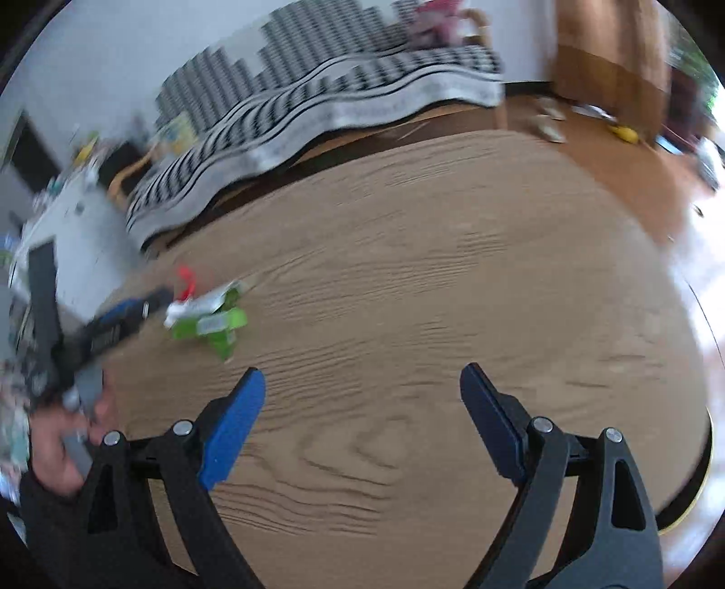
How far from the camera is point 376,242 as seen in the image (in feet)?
0.908

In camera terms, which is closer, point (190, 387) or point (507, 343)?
point (507, 343)

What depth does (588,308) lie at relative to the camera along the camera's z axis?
169mm

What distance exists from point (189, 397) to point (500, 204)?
1.288ft

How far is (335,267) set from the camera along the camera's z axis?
276mm

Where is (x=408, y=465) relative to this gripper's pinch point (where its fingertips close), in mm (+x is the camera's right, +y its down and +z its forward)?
(29, 75, 29)

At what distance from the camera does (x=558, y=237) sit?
211 mm

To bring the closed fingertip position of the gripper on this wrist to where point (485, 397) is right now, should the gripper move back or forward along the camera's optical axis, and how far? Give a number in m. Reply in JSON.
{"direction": "back", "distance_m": 0.044}

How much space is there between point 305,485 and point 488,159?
15.71 inches

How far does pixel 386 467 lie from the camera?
16.2 centimetres

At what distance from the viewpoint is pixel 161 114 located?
947 mm

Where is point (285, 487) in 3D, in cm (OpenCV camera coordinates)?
(-6.0, 14.6, 17.1)

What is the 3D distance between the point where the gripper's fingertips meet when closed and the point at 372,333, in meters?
0.094

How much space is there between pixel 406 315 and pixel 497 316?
0.073m

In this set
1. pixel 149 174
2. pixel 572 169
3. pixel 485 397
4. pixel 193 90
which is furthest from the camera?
pixel 149 174

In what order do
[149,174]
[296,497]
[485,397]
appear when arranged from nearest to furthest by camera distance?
1. [485,397]
2. [296,497]
3. [149,174]

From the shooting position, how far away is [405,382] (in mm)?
192

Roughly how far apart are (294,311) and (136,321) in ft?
0.487

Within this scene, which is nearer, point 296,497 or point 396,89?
point 296,497

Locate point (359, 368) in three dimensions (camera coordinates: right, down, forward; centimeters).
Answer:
(-0.4, 5.5, 21.0)

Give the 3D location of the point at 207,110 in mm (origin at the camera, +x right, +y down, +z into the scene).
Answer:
(-786, -940, 997)

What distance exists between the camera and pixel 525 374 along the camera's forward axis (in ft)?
0.541

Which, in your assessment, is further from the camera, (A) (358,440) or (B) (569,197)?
(B) (569,197)

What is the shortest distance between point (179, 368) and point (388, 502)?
0.275m

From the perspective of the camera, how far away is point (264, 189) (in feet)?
3.166

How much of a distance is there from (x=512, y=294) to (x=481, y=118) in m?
1.277

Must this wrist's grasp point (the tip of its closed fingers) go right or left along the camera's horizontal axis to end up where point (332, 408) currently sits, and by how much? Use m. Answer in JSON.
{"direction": "left", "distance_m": 0.025}
